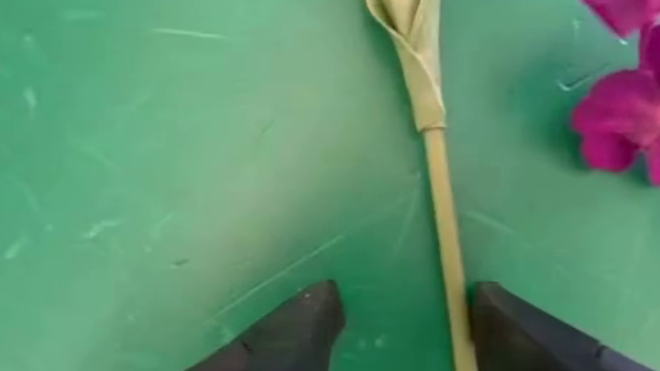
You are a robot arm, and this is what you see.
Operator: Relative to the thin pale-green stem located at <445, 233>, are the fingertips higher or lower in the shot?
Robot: Lower
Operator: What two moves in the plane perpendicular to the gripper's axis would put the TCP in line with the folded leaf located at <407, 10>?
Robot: 4 millimetres to the right, then 64 millimetres up
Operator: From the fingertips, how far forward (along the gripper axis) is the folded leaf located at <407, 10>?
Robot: 13 millimetres
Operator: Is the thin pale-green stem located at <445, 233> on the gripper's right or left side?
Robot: Right
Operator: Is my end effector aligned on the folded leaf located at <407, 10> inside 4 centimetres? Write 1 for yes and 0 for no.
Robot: 0
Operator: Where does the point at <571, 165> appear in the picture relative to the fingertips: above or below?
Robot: Above
